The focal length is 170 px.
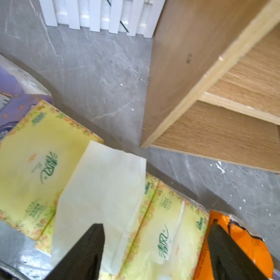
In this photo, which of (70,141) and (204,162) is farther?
(204,162)

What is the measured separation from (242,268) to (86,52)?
34.5 centimetres

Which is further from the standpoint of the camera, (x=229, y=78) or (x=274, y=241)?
(x=274, y=241)

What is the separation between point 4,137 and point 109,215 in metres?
0.141

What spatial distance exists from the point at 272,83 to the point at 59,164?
241 mm

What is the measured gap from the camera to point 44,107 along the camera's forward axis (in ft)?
0.709

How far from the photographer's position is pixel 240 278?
0.059 m

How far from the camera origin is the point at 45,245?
0.588ft

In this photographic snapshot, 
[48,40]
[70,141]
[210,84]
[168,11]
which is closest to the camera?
[210,84]

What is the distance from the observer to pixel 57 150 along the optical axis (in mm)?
202

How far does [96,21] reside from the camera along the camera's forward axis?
1.022 feet

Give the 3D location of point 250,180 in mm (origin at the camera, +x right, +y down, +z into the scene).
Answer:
(228, 78, 328)

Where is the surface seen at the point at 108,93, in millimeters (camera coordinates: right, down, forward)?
(-53, -76, 299)

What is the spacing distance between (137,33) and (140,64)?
0.232 ft

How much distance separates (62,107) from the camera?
27.5 cm

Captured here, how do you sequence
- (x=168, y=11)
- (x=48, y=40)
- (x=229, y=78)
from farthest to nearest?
(x=48, y=40), (x=168, y=11), (x=229, y=78)

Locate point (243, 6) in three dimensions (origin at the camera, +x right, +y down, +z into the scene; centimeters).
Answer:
(5.6, -6.8, 8.6)

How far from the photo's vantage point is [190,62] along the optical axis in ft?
0.460

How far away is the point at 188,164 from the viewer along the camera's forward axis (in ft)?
0.992

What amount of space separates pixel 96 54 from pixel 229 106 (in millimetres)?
263

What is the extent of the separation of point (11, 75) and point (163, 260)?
11.10 inches

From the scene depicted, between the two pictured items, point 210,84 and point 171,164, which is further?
point 171,164

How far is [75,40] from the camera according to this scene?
0.314 meters
